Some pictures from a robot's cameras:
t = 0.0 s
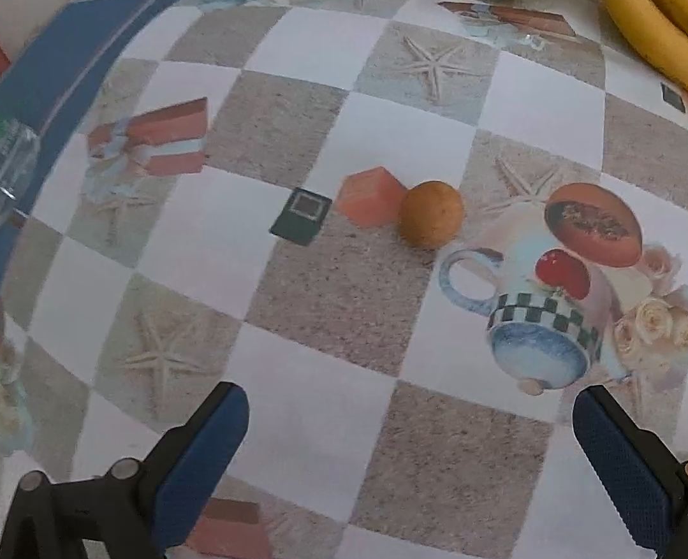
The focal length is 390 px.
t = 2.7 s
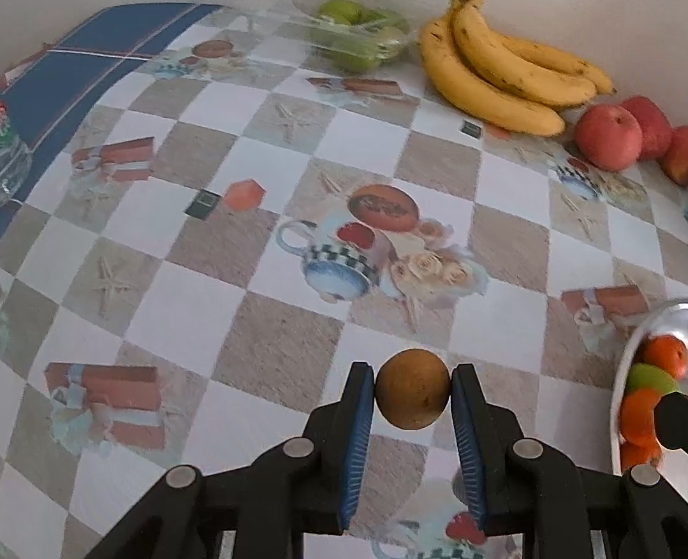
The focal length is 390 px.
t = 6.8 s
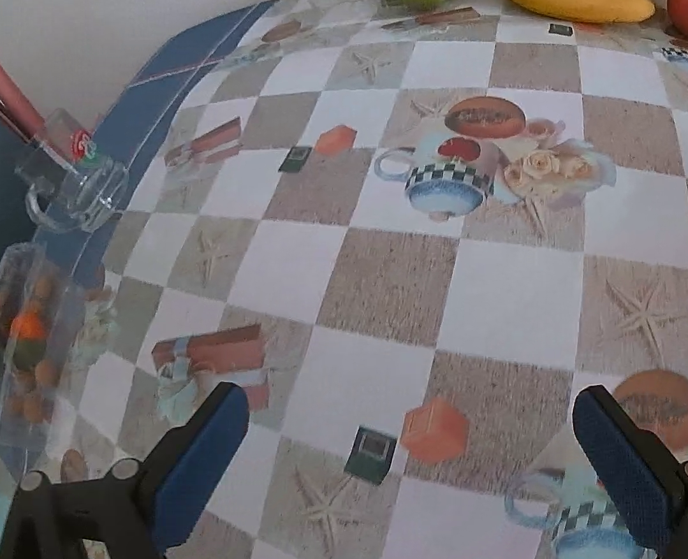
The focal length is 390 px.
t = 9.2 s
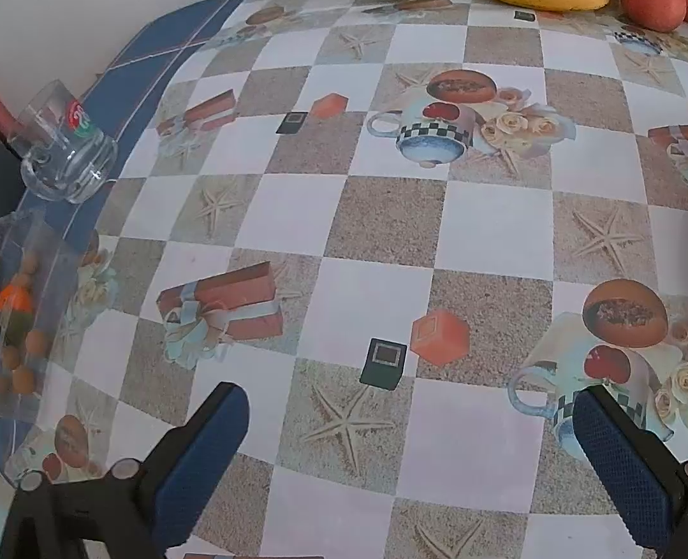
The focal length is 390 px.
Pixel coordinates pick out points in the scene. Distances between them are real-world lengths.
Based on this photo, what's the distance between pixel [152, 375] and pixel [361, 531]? approx. 16.6 cm
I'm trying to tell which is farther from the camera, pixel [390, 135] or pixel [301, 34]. pixel [301, 34]
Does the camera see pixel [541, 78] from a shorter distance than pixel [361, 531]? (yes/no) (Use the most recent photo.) no
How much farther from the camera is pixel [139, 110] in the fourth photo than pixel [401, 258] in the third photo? 18.2 cm
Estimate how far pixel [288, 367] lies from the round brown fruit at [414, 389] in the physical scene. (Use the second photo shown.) approx. 12.7 cm
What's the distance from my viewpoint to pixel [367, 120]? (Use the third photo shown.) approx. 26.7 cm
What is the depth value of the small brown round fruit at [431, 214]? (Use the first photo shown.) approx. 14.2 cm
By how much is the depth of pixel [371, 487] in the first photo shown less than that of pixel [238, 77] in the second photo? 21.2 cm
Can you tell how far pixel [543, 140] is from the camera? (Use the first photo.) approx. 16.7 cm
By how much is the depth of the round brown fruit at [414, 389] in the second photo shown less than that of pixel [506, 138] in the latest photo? 12.2 cm
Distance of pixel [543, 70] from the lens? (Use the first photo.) approx. 18.0 cm
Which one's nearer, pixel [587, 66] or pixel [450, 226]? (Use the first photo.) pixel [450, 226]
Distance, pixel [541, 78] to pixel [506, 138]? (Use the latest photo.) approx. 7.6 cm
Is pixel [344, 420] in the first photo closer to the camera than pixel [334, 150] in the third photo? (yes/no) yes
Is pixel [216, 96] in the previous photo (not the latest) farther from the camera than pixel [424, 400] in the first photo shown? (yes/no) yes
